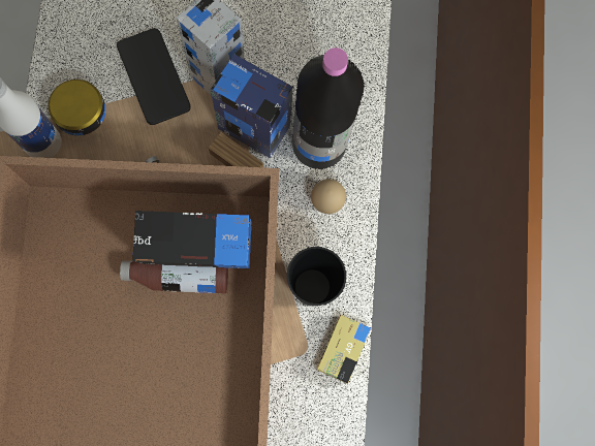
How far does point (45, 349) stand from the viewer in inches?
44.54

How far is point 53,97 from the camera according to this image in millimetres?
1187

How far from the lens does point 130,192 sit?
1190 mm

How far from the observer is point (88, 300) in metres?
1.150

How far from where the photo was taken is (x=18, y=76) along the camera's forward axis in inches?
74.26

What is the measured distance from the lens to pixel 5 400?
111.3 centimetres

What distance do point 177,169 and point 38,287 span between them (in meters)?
0.292

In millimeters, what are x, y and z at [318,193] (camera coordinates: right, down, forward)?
(32, -45, 1153)

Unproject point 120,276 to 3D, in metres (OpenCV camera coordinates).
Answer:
(-0.262, 0.079, 1.121)

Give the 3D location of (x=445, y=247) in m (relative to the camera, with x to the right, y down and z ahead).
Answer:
(0.317, 0.052, 1.622)

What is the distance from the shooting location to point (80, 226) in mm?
1175

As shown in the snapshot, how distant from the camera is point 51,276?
1.156 metres

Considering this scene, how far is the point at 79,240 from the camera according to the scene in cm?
117.0

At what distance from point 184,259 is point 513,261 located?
49.0cm
